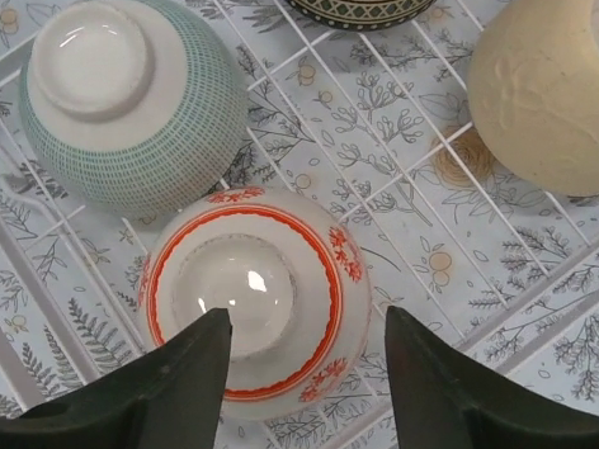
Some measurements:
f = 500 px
Distance from pixel x=520, y=100 to pixel x=109, y=145 (centimeters)? Number only.
18.0
Tell me the distance from the camera to pixel x=169, y=305. Answer in centimeters. Number only.
19.9
Is pixel x=475, y=297 located more distant from the camera compared to pixel x=109, y=145?
Yep
